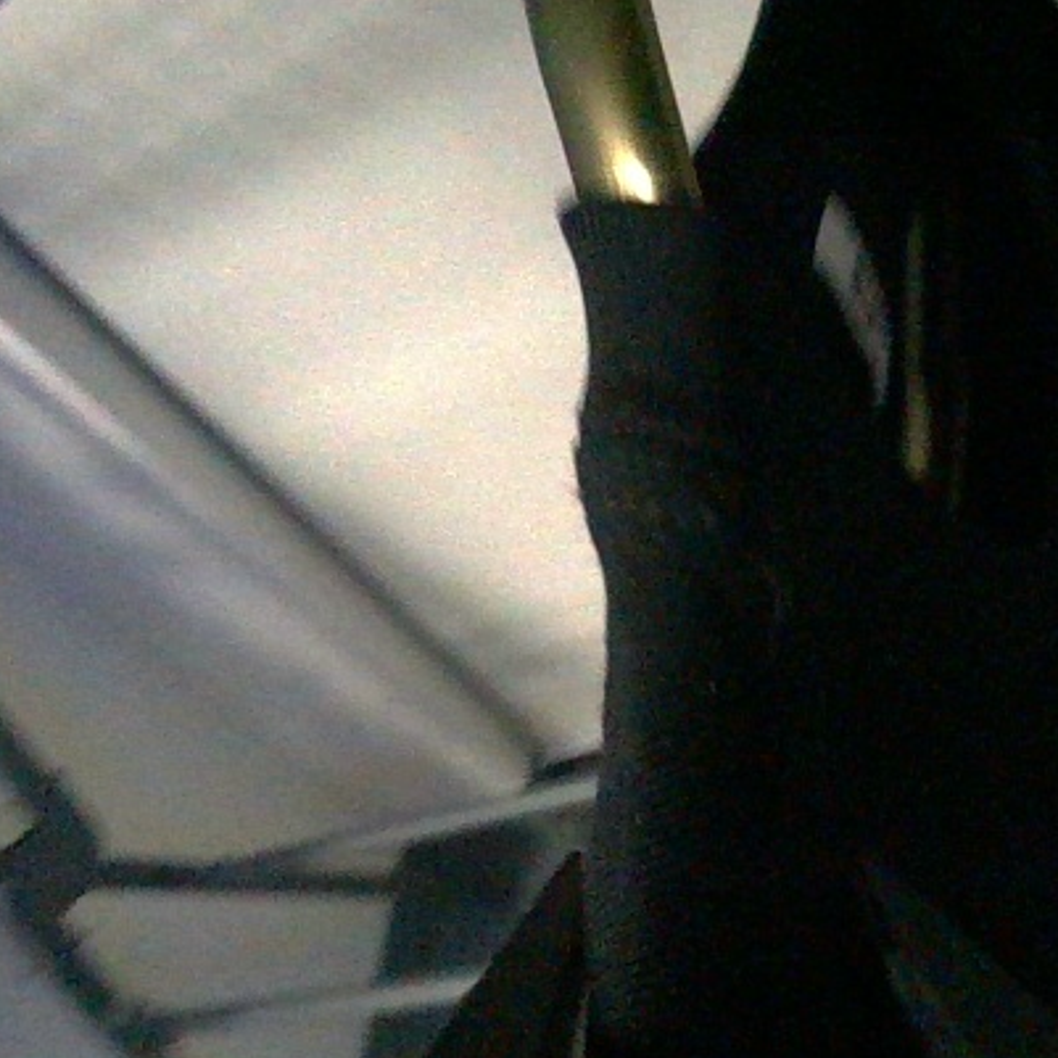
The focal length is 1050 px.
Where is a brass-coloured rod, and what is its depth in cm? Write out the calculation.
Position in the image: (605, 75)
Edges: (553, 113), (668, 82)
Size in the image = sqrt((668 - 553)^2 + (113 - 82)^2) = 119 px
True size: about 1.1 cm
Distance = focal length * true size / size in the image = 1050 * 1.1 / 119 = 9.7 cm
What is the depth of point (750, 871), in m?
0.08
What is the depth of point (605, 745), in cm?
8.6
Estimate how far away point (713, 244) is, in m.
0.09
